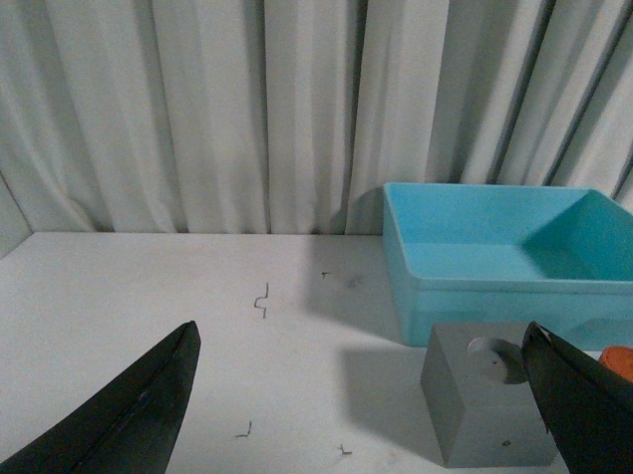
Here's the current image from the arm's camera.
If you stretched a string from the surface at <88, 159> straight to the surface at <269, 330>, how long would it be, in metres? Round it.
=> 0.37m.
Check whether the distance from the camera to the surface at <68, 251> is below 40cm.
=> No.
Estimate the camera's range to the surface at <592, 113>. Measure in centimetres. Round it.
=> 55cm.
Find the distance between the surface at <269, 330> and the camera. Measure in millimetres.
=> 468mm.
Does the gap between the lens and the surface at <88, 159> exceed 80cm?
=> No.
